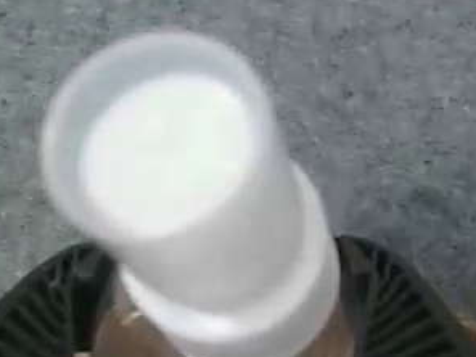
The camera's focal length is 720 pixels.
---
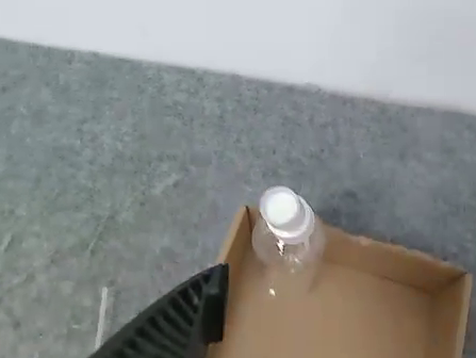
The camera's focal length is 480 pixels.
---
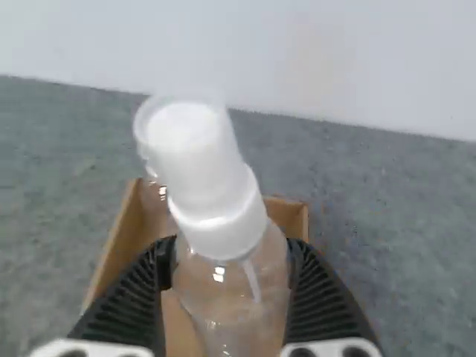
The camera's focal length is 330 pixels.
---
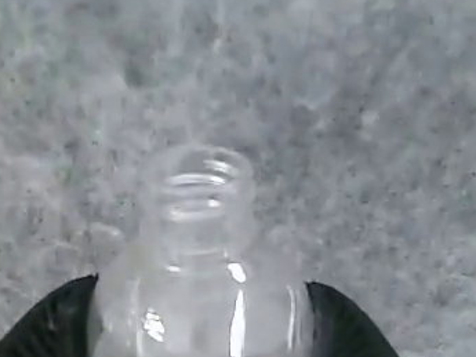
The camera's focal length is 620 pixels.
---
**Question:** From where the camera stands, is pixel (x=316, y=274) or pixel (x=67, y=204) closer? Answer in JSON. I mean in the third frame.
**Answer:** {"result": "pixel (x=316, y=274)"}

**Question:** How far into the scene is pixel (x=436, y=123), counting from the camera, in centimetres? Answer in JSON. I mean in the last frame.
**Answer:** {"result_cm": 14.0}

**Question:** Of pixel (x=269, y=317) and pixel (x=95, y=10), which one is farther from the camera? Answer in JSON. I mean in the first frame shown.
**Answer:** {"result": "pixel (x=95, y=10)"}

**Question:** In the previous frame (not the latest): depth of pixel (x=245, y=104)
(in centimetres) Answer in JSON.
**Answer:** {"result_cm": 48.9}

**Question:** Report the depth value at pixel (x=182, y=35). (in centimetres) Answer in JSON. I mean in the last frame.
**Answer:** {"result_cm": 13.2}

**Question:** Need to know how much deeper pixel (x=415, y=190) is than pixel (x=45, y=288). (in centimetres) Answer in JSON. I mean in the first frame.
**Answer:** {"result_cm": 17.0}

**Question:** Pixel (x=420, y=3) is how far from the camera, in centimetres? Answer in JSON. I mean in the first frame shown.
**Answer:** {"result_cm": 32.6}

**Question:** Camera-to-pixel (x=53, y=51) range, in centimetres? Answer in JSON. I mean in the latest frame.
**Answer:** {"result_cm": 13.2}

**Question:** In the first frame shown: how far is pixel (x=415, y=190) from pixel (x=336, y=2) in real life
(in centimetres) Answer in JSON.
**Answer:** {"result_cm": 9.8}

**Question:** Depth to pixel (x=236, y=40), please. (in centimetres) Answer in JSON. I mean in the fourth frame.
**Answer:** {"result_cm": 13.2}

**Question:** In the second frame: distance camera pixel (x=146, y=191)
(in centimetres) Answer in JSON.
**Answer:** {"result_cm": 42.8}

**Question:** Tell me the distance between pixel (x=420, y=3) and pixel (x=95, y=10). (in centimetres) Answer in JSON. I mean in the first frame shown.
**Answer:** {"result_cm": 14.7}

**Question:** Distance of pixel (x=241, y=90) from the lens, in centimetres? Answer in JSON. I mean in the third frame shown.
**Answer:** {"result_cm": 46.7}

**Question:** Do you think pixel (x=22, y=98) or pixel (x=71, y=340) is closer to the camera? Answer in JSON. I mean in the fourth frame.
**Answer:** {"result": "pixel (x=71, y=340)"}

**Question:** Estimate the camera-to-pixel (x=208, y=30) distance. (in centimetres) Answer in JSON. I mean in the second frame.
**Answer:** {"result_cm": 44.3}

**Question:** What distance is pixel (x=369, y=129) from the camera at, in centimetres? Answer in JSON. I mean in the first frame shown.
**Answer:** {"result_cm": 29.6}

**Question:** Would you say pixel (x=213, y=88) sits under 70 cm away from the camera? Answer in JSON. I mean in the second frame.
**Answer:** {"result": true}

